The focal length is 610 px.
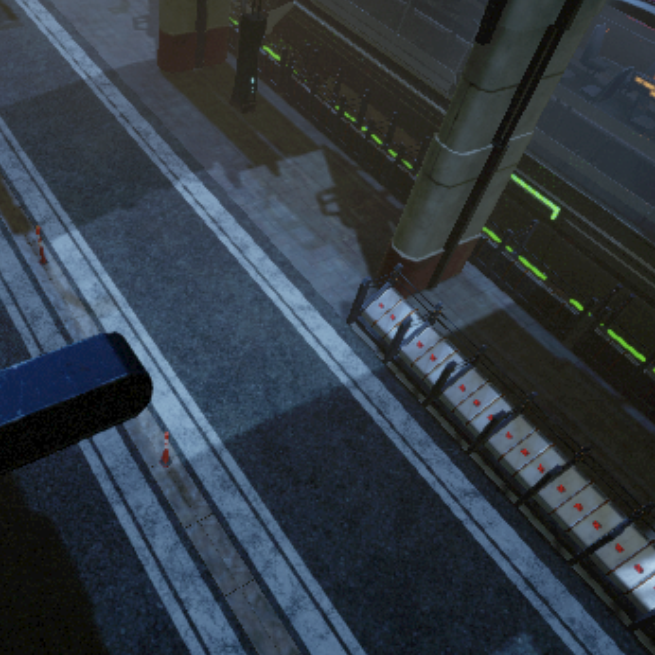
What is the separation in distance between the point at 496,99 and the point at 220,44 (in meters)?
11.2

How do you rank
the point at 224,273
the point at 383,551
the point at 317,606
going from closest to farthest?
the point at 317,606 < the point at 383,551 < the point at 224,273

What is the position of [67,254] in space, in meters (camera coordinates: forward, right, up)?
(12.77, -5.77, 1.61)

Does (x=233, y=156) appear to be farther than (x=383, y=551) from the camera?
Yes

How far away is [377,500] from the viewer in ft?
34.6

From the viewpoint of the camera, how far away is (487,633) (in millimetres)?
9459

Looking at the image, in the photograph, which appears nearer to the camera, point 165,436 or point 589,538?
point 165,436

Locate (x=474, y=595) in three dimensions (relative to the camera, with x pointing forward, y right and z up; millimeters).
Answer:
(9817, 2265, -4284)

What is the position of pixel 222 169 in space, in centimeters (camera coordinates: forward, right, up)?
(1599, -284, 410)

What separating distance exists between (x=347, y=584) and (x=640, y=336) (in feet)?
30.0

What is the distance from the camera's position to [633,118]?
45.4 ft

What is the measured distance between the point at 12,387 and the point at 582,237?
13.1m

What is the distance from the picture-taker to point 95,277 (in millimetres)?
12502

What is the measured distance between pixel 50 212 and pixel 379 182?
8.54 meters

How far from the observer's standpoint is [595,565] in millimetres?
10534

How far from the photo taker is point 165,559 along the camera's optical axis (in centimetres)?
892

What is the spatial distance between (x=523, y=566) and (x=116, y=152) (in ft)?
43.5

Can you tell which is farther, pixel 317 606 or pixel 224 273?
pixel 224 273

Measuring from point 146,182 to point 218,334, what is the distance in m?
5.21

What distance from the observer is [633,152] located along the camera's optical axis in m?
15.6

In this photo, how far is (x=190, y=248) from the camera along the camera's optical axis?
13728 millimetres

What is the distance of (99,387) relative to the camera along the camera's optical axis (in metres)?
5.03

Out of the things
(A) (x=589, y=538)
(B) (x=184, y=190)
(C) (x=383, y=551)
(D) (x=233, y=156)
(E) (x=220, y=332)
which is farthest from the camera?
(D) (x=233, y=156)
